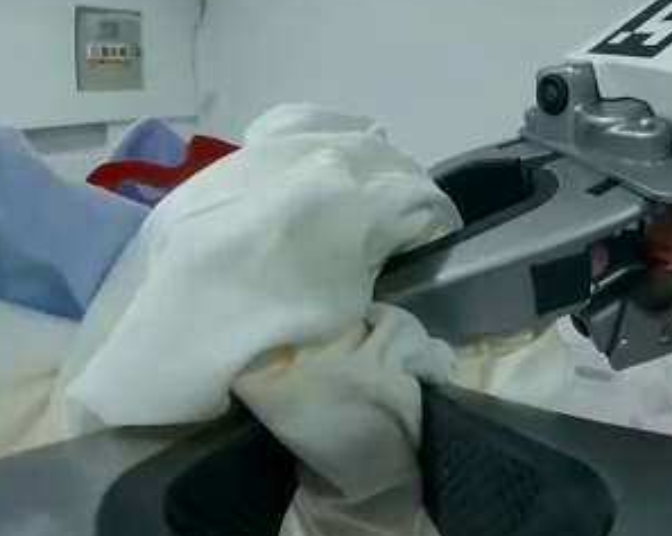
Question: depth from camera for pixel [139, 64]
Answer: about 1877 millimetres

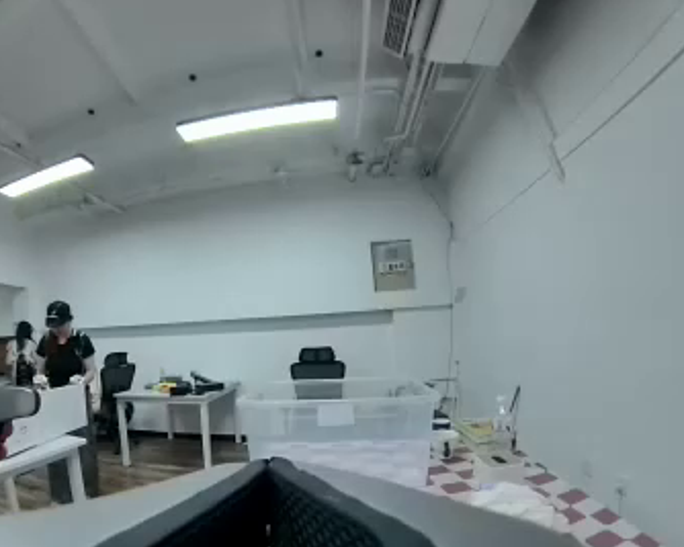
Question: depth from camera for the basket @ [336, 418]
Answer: about 845 millimetres

